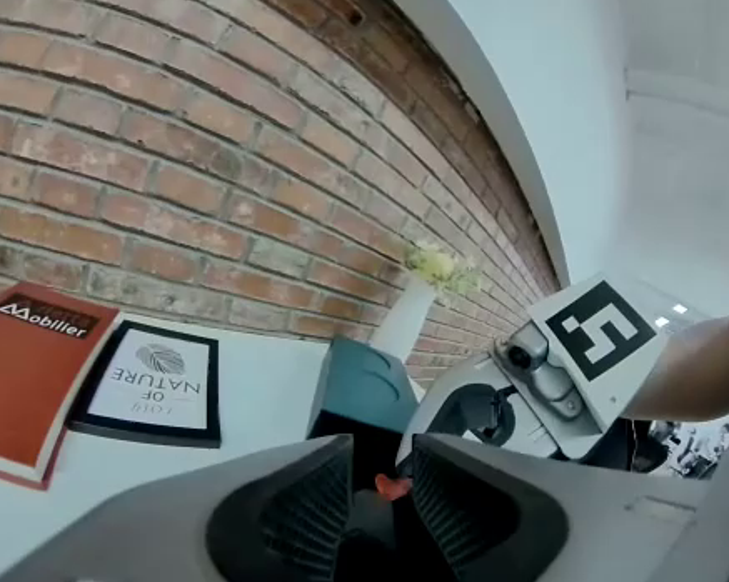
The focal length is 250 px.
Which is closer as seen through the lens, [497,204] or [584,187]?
[497,204]

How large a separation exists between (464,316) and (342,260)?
2.037ft

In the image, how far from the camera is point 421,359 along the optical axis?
89.1 cm

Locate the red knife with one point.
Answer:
(387, 484)

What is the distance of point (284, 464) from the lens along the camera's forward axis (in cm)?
7.2

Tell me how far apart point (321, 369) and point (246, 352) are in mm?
141

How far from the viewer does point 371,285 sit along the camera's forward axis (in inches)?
24.31

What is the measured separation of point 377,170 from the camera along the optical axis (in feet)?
1.66

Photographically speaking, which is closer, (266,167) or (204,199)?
(204,199)

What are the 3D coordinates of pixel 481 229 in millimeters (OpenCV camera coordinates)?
(387, -212, 789)

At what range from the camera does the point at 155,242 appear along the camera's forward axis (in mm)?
334

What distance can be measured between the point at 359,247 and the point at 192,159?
0.35 m

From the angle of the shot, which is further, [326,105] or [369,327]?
[369,327]

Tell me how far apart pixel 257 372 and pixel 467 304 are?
80.0 cm

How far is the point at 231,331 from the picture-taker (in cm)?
45.4

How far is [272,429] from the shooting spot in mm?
277

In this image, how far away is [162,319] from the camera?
372mm

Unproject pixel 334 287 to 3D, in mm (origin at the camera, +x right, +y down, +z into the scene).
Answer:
(-67, -8, 559)
